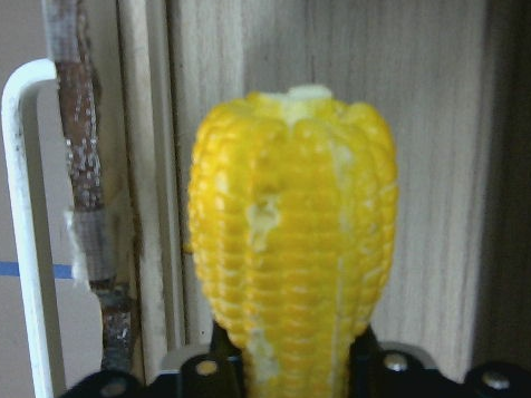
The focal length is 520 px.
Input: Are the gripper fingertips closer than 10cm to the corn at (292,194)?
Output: yes
